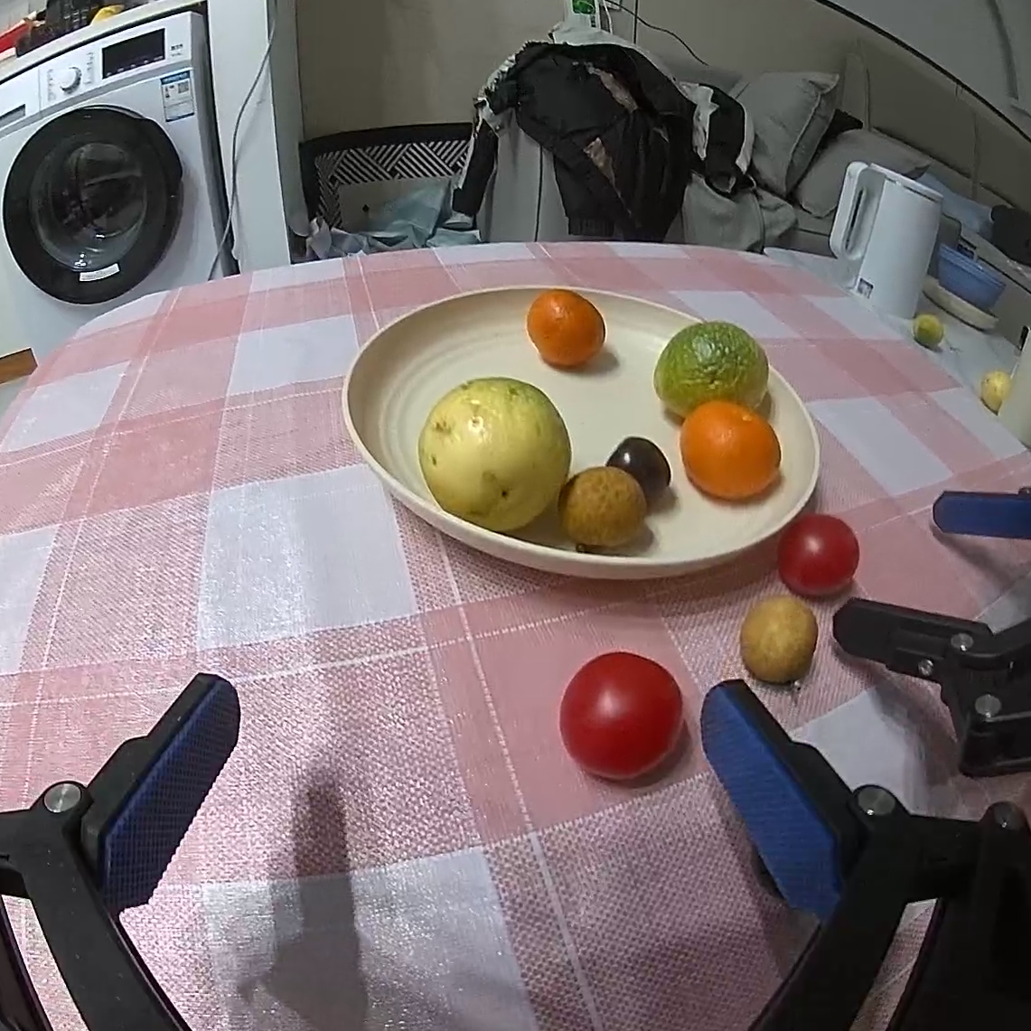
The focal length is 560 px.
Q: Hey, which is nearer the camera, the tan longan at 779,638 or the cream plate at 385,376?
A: tan longan
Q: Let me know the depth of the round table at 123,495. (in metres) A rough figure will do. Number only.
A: 0.24
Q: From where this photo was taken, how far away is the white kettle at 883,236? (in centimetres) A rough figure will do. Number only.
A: 68
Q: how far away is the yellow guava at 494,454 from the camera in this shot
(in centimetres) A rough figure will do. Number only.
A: 18
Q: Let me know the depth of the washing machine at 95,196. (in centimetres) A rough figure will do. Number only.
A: 100
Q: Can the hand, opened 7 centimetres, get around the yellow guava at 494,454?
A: yes
